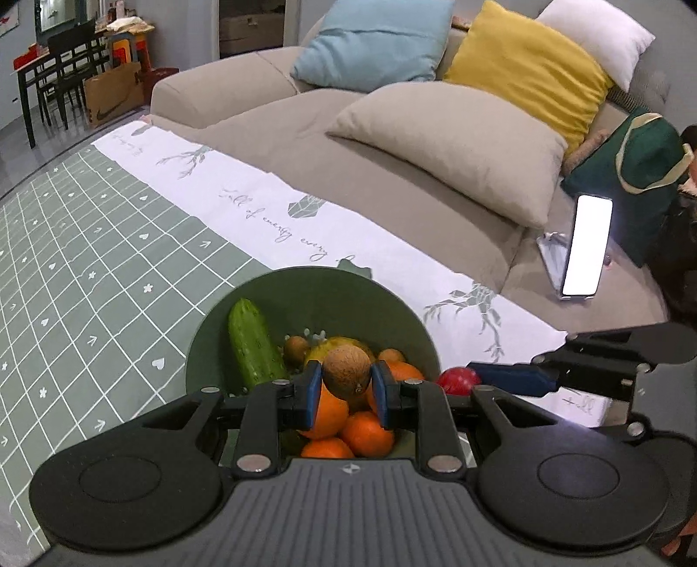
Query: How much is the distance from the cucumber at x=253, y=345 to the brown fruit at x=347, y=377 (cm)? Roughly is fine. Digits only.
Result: 13
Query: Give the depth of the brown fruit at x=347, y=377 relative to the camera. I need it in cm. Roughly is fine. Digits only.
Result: 14
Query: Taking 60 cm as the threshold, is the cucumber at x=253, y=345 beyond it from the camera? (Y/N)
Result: N
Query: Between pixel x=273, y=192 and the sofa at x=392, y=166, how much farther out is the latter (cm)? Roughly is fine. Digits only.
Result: 7
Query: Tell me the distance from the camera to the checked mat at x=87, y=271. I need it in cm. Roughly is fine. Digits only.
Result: 34
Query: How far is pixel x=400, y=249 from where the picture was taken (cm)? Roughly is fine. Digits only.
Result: 43
